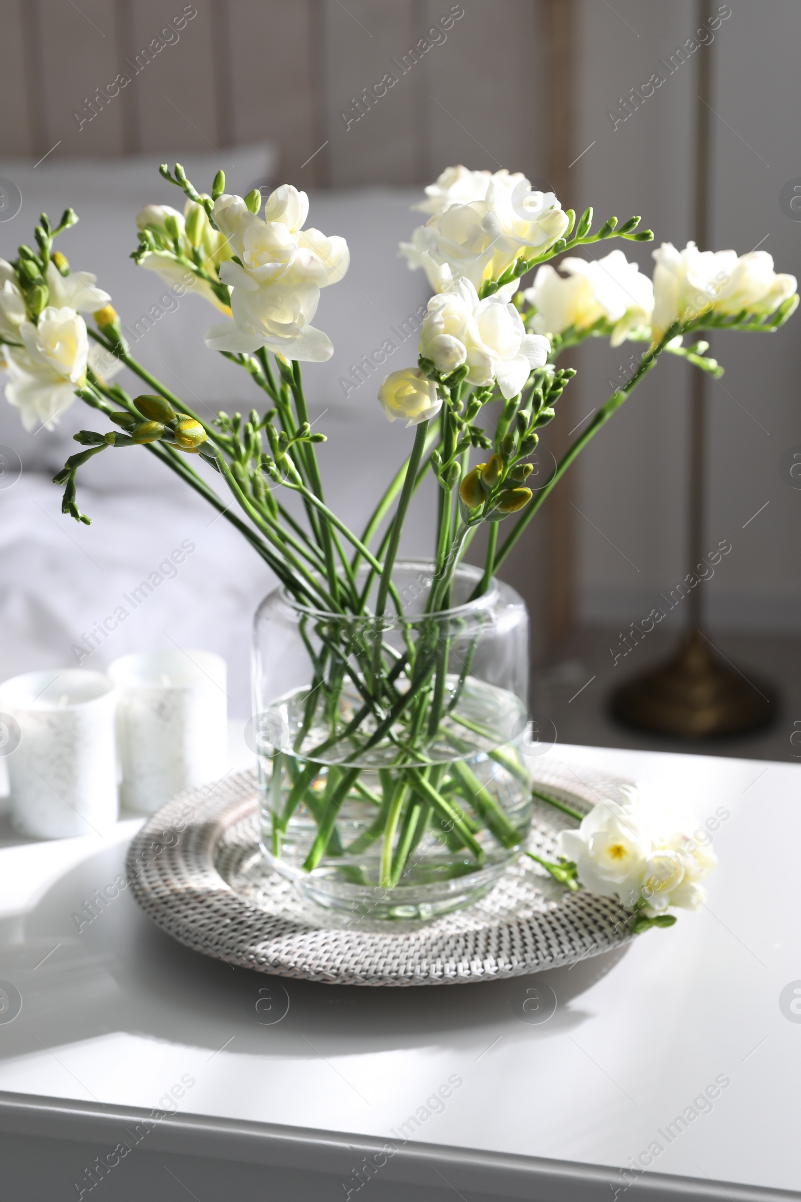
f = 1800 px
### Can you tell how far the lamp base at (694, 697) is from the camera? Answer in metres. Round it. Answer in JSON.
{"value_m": 2.66}

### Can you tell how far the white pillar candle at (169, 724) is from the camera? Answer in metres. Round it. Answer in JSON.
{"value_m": 1.32}

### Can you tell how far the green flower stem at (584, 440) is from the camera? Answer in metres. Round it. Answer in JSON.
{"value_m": 1.10}

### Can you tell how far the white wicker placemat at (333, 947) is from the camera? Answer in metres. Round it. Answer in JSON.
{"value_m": 1.08}

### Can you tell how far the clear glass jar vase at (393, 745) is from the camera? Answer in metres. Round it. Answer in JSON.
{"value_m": 1.09}

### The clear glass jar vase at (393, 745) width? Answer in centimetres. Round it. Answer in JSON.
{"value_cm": 17}

